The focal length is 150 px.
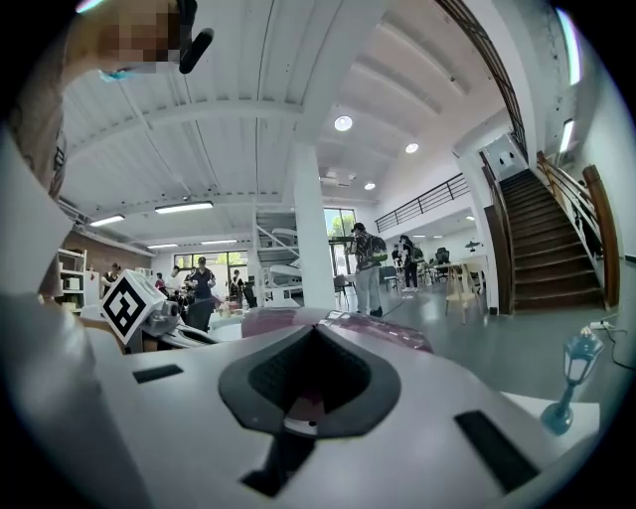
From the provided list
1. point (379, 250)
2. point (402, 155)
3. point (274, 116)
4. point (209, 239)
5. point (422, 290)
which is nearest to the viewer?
point (274, 116)

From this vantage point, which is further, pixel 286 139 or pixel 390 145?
pixel 390 145

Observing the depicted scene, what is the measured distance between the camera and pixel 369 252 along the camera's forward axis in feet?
7.677

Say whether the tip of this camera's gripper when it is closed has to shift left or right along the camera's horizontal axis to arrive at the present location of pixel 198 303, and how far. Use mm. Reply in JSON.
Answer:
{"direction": "left", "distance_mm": 1114}

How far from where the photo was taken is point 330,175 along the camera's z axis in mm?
6458

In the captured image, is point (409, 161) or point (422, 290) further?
point (409, 161)

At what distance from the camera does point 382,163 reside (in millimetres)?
6685

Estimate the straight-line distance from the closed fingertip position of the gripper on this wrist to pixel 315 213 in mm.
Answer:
1454

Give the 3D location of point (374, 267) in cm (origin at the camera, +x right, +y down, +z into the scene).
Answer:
(91.7, 27.9, 236.9)

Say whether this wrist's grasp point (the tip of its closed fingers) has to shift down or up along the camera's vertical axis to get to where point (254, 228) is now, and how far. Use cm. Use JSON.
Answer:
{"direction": "up", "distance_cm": 29.2}

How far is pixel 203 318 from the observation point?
123.0 cm

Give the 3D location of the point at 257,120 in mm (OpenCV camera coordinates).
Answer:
(-717, -1554, 1397)

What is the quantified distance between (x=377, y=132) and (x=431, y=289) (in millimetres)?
6065

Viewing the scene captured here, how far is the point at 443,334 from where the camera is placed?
127.3 centimetres

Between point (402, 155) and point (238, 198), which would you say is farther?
point (402, 155)

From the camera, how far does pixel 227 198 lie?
2.827m

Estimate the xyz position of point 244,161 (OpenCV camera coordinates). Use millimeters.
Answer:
(-1143, -1399, 2024)

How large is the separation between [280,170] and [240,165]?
2.213 feet

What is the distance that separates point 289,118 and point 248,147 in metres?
0.821

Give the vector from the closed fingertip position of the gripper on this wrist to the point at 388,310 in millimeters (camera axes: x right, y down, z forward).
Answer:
(1370, 1112, 2563)

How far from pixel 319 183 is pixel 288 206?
68.55 inches

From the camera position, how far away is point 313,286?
4.535ft

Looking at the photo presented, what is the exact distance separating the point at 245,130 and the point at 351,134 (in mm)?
5149

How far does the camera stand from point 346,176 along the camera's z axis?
664.2cm

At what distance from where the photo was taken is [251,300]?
10.518ft

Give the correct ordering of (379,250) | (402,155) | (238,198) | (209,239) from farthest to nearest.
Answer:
(402,155), (209,239), (238,198), (379,250)

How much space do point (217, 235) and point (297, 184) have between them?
4.511 meters
